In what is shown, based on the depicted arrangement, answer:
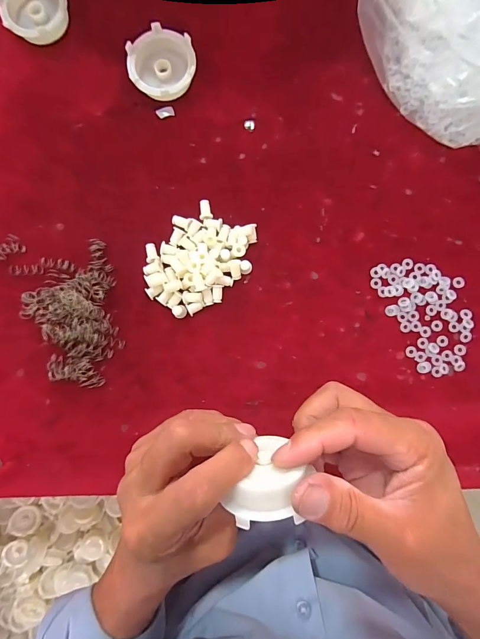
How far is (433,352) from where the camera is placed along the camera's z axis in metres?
0.28

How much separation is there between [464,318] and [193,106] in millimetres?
306

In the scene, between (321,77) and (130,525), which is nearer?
(130,525)

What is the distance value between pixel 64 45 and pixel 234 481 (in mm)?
396

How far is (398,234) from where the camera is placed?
0.958 feet

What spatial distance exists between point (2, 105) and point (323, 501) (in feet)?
1.35

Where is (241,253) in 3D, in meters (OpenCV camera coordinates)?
(0.001, -0.057, 0.281)

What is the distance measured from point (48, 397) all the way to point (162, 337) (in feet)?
0.37

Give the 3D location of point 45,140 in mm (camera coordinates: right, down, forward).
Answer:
(-178, -163, 300)

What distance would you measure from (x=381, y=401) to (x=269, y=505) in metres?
0.16

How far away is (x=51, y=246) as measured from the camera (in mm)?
289

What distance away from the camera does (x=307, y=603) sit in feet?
0.88

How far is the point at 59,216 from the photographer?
11.58 inches

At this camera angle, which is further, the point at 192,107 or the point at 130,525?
the point at 192,107

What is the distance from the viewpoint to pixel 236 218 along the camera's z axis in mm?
291

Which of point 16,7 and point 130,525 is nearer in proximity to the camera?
point 130,525

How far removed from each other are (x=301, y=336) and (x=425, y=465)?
5.36 inches

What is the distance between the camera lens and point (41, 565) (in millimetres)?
716

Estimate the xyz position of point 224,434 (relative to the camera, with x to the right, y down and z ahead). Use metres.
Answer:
(-0.009, 0.070, 0.198)

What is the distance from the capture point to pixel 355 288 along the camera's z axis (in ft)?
0.95

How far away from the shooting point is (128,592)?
0.23 metres
